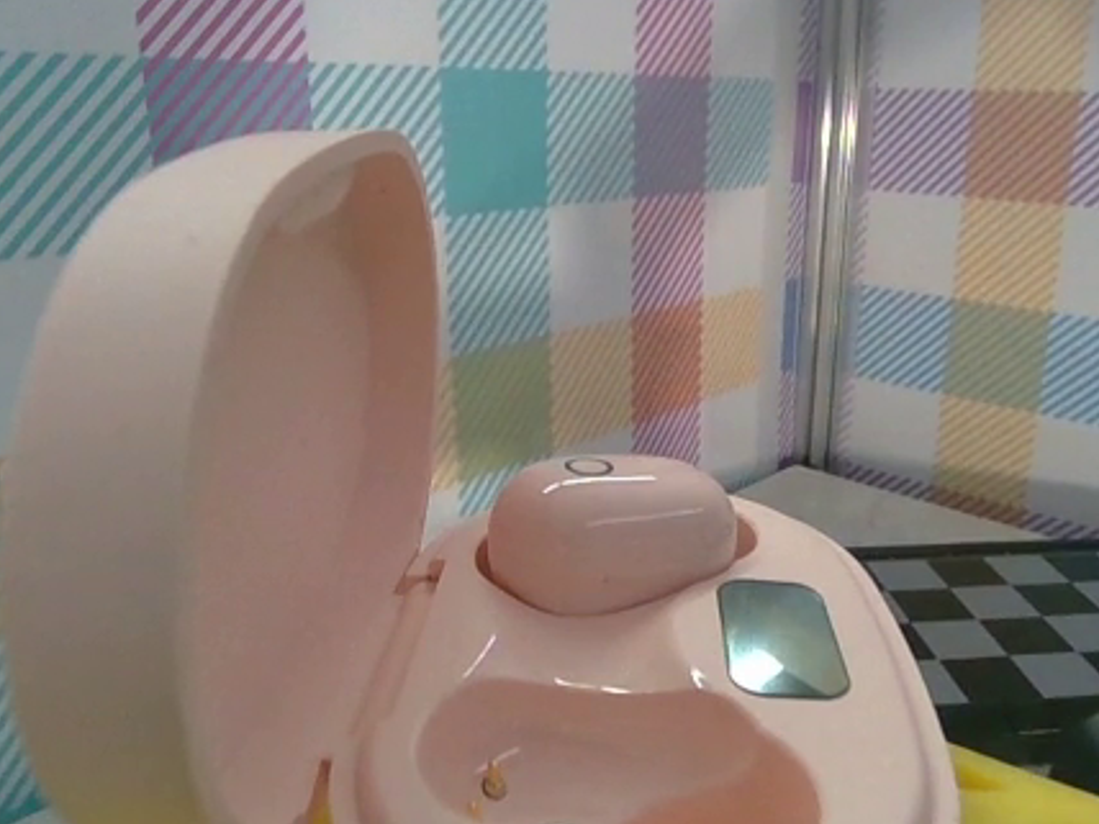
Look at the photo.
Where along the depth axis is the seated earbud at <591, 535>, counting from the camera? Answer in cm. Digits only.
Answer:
8.1
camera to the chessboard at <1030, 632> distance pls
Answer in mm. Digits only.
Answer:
567
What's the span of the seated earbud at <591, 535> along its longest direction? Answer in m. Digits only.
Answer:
0.021
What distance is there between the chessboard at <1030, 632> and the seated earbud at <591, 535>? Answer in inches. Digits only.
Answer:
21.6
